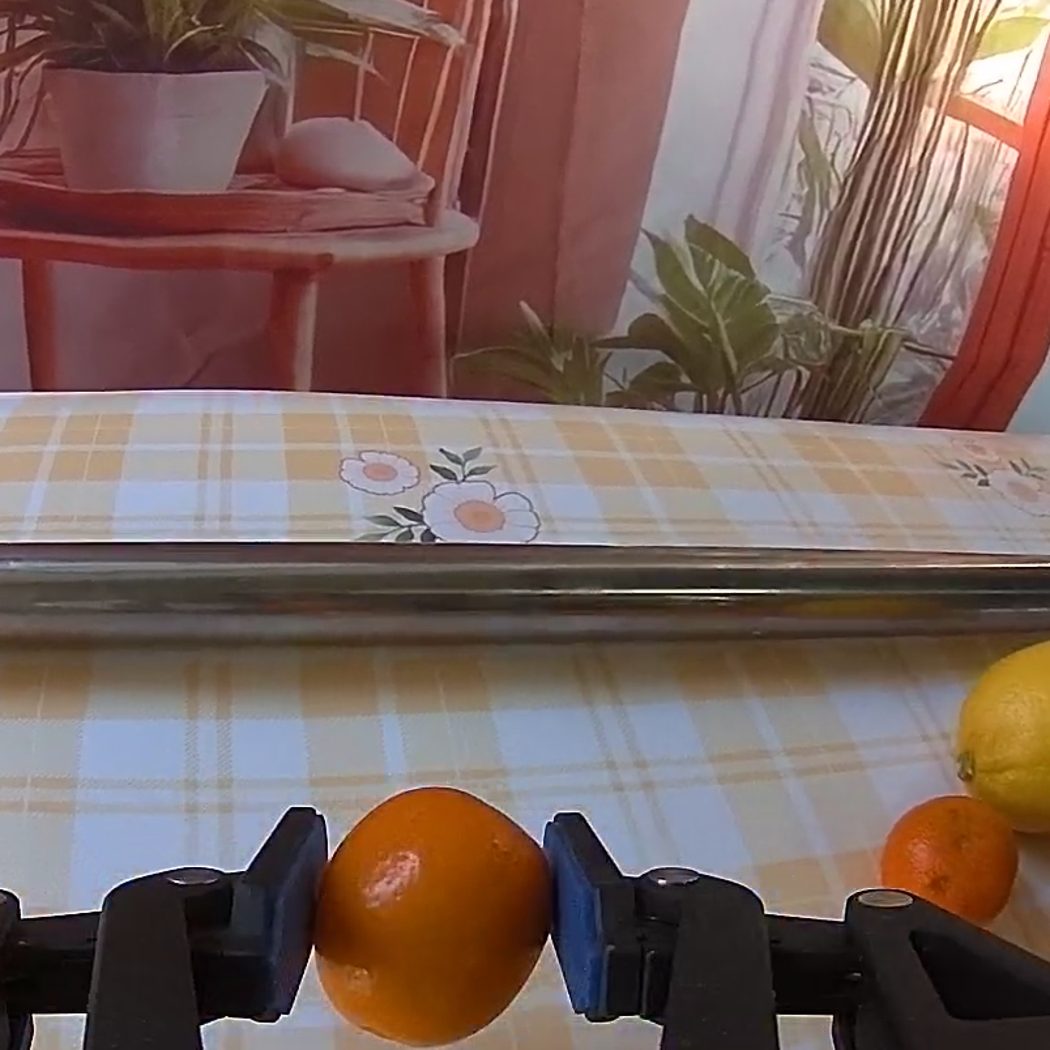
The width across the orange mandarin works out to 3.2cm.
From where the picture was taken, the orange mandarin is about 12.2cm away.
The long steel telescopic pole appears at a camera distance of 26.2cm.
The distance of the orange mandarin at [431, 914] from the long steel telescopic pole at [579, 594] is about 15.2cm.
